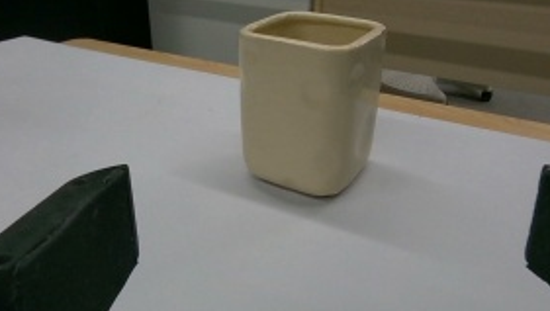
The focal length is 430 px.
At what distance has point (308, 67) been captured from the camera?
0.804 feet

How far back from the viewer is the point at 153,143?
0.366 meters

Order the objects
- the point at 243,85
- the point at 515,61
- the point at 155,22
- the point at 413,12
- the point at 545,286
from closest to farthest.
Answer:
the point at 545,286
the point at 243,85
the point at 515,61
the point at 413,12
the point at 155,22

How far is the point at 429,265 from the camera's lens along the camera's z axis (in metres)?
0.239

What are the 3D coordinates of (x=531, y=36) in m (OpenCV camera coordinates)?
(0.756, -0.352, 1.213)

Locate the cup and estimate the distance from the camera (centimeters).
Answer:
[312, 100], 25.3 centimeters

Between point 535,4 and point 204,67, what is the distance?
1053 mm

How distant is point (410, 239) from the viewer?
0.258 metres

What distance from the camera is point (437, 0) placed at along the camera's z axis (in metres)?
1.297

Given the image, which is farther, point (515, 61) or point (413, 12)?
point (413, 12)

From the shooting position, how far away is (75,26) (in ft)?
5.302

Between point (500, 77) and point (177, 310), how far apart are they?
1.382 meters

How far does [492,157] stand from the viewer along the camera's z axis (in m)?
0.346

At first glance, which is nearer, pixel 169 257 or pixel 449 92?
pixel 169 257

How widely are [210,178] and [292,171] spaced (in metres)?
0.068

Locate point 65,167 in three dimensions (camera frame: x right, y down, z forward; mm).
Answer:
(-161, 9, 334)

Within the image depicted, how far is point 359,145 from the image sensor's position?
0.292 metres

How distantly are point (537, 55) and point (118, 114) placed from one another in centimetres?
126.4
